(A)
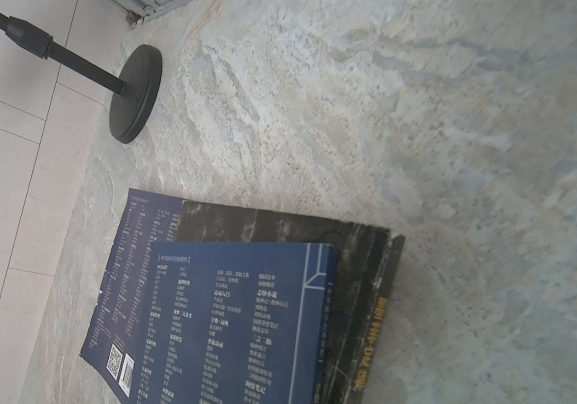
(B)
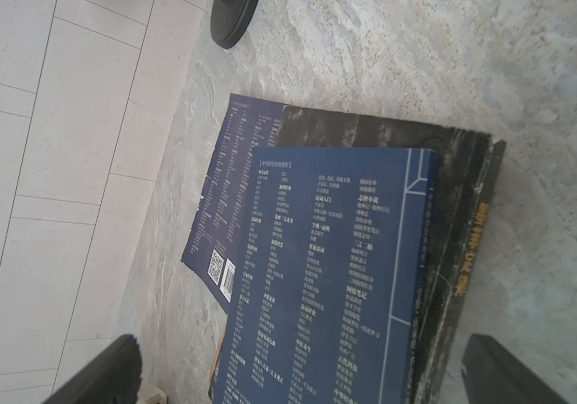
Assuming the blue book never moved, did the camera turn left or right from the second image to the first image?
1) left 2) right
2)
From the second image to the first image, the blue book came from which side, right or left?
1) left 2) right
2)
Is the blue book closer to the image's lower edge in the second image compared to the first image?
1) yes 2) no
2)
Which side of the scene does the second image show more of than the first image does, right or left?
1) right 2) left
2)
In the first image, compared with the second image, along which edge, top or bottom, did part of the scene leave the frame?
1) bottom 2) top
1)
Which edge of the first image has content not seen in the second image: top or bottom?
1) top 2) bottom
1)
